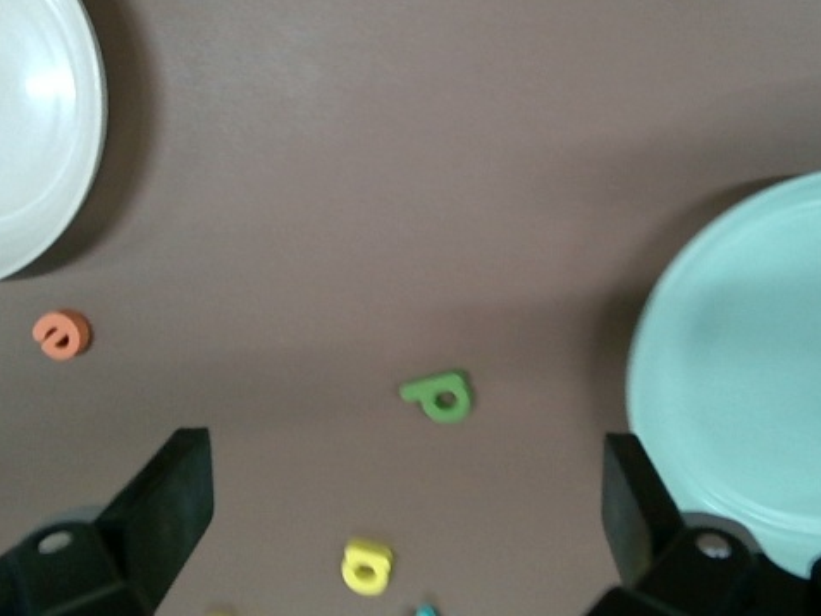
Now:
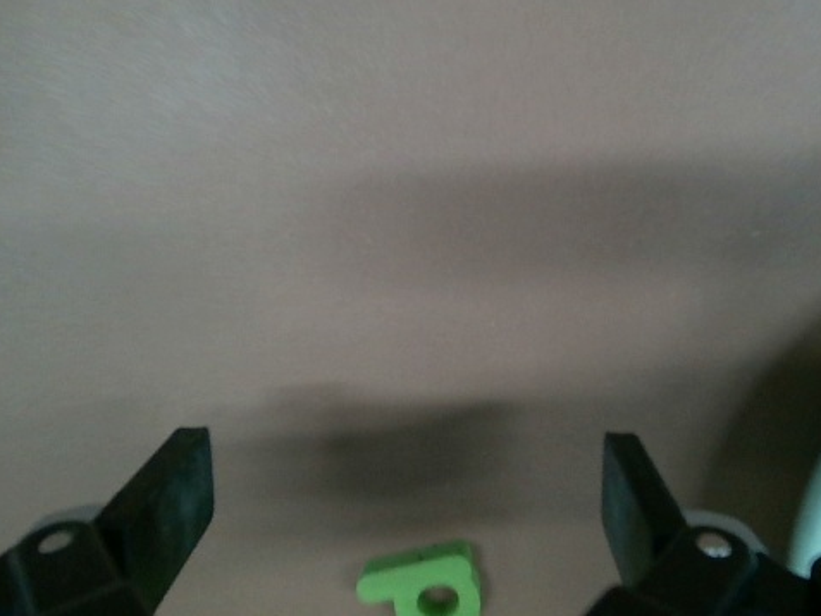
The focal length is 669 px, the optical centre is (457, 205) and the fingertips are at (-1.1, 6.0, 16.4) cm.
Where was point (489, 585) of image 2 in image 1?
[476, 395]
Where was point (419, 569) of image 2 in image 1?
[434, 382]
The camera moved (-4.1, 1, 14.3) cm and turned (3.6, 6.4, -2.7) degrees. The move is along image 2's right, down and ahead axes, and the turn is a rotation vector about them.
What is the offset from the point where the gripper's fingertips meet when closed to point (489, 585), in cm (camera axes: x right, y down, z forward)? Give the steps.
Same point in image 1: (476, 395)
Lens distortion: small
Corrected for the turn = (476, 395) rotated by (-3.6, -6.4, 2.7) degrees = (391, 441)
Parallax in y = 441 - 585 = -144 px
Pixels from centre = 441 - 205 = 236 px
Depth = (focal length · move down - pixels from centre · move ahead) / parallax = (669 · 1 - 236 · 14.3) / (-144) = (669 - 3374.8) / (-144) = -2705.8 / (-144) = 18.8 cm
Right of the camera = (x - centre x) · depth / focal length = (489 - 457) · 18.8 / 669 = 0.9 cm
Down from the camera = (y - centre y) · depth / focal length = (585 - 205) · 18.8 / 669 = 10.7 cm
Offset = (right, down, depth) - fingertips = (0.9, 10.7, 18.8) - (-1.1, 6.0, 16.4) = (2.0, 4.7, 2.4) cm
Is that point where the fingertips would close? no
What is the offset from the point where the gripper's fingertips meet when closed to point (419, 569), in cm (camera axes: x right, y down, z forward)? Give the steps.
Same point in image 1: (434, 382)
Lens distortion: small
Corrected for the turn = (434, 382) rotated by (-3.6, -6.4, 2.7) degrees = (348, 427)
Parallax in y = 427 - 569 = -142 px
Pixels from centre = 427 - 205 = 222 px
Depth = (focal length · move down - pixels from centre · move ahead) / parallax = (669 · 1 - 222 · 14.3) / (-142) = (669 - 3174.6) / (-142) = -2505.6 / (-142) = 17.6 cm
Right of the camera = (x - centre x) · depth / focal length = (419 - 457) · 17.6 / 669 = -1.0 cm
Down from the camera = (y - centre y) · depth / focal length = (569 - 205) · 17.6 / 669 = 9.6 cm
Offset = (right, down, depth) - fingertips = (-1.0, 9.6, 17.6) - (-1.1, 6.0, 16.4) = (0.1, 3.6, 1.2) cm
Is that point where the fingertips would close? no
